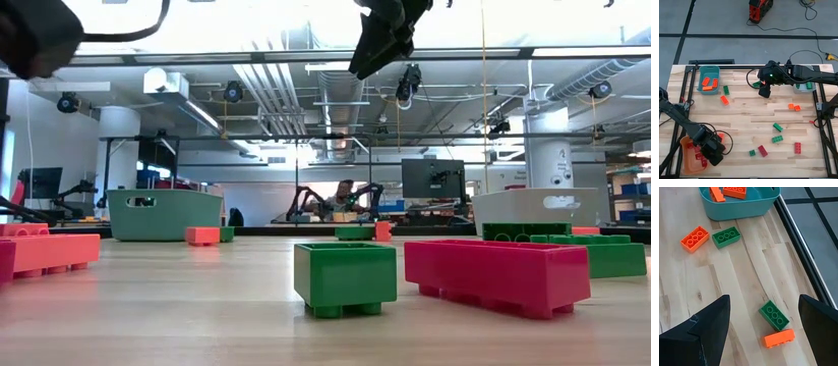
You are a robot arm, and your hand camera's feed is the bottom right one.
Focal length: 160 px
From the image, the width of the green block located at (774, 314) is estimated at 3.7 centimetres.
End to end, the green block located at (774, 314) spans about 6.6 centimetres.
